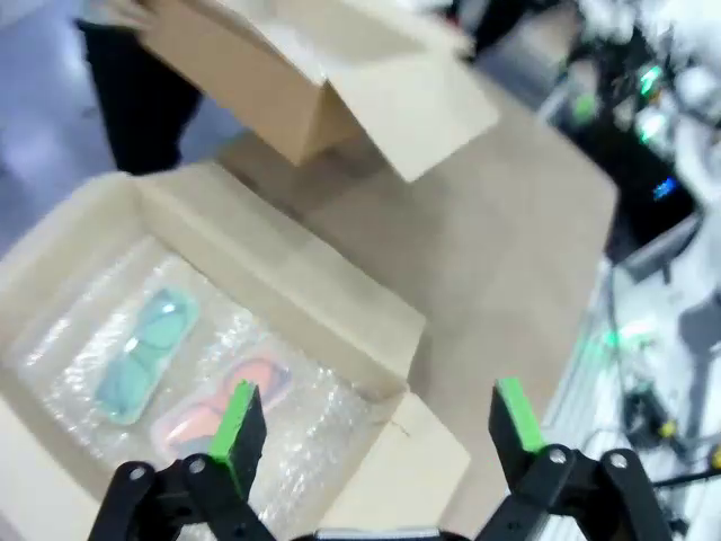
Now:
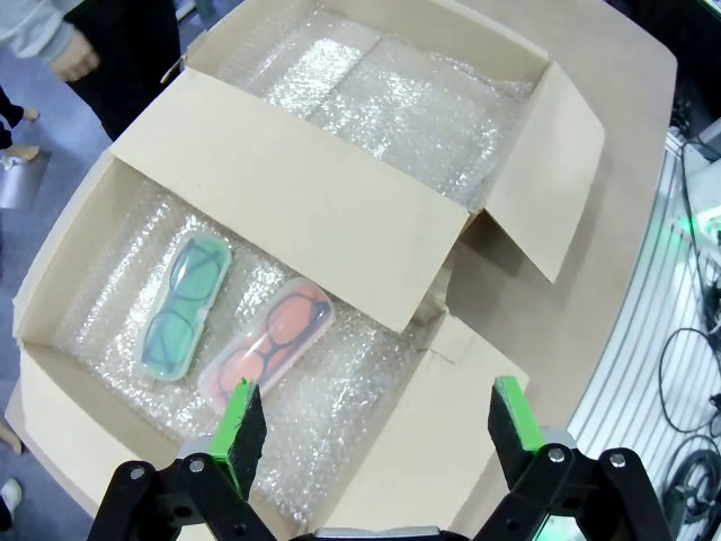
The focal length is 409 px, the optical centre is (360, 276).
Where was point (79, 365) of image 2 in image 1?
[24, 391]
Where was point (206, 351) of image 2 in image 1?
[161, 401]
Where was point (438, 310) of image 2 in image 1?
[399, 386]
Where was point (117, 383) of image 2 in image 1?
[63, 417]
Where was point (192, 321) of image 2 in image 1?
[150, 369]
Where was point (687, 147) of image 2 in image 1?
[615, 269]
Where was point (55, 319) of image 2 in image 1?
[9, 335]
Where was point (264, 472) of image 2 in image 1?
hidden
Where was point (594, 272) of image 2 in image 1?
[528, 371]
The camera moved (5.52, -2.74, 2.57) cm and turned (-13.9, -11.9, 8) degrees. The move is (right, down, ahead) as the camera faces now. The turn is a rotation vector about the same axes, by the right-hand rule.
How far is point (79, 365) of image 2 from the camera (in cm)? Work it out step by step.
In image 1: (24, 391)
Lens distortion: too large to triangulate
Depth ≈ 39.5 cm
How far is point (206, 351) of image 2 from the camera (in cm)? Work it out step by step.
In image 1: (161, 401)
Lens distortion: too large to triangulate
Depth ≈ 41.2 cm
